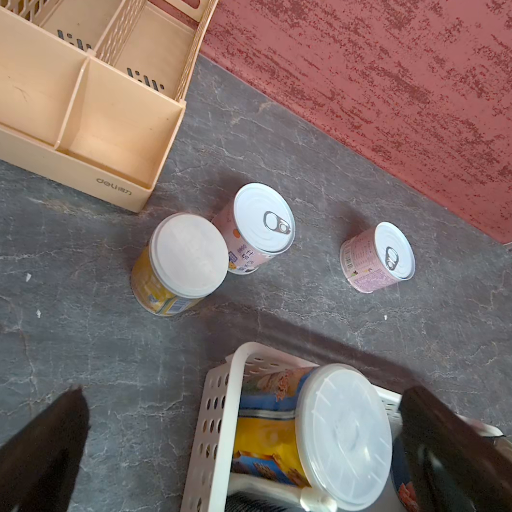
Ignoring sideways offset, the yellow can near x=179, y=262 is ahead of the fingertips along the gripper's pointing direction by 15 centimeters.
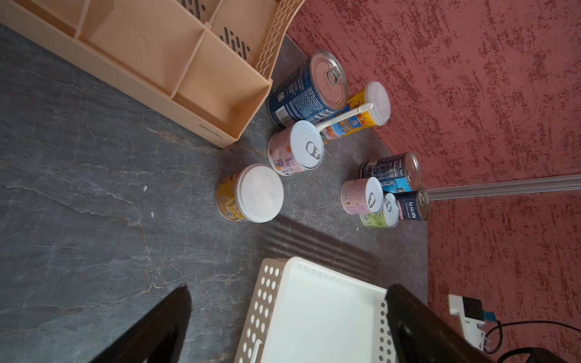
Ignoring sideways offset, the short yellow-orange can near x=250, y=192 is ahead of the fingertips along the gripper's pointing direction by 14 centimeters.
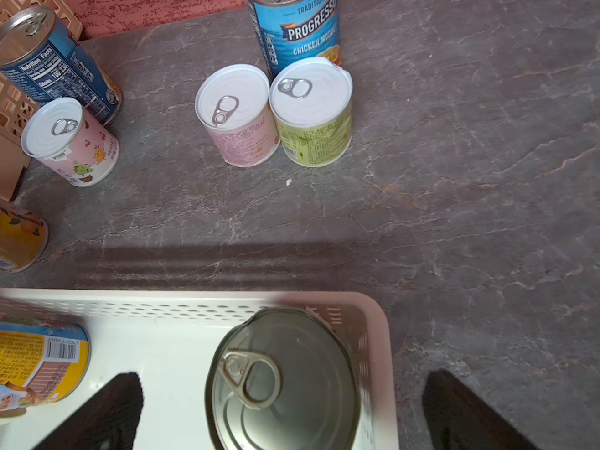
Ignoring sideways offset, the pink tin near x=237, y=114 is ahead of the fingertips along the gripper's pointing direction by 23 centimeters.
